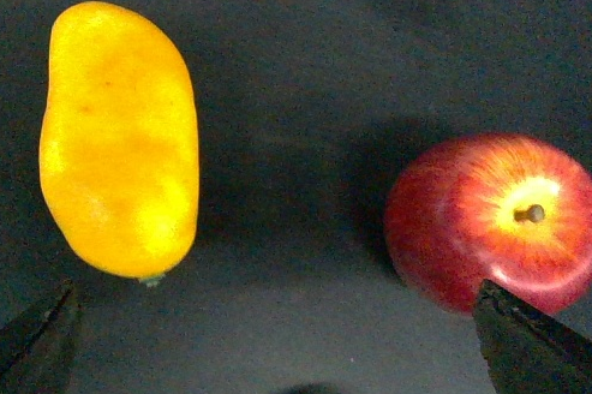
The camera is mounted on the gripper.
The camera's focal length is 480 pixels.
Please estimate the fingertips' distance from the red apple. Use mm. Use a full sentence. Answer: The red apple is located 116 mm from the end effector's fingertips.
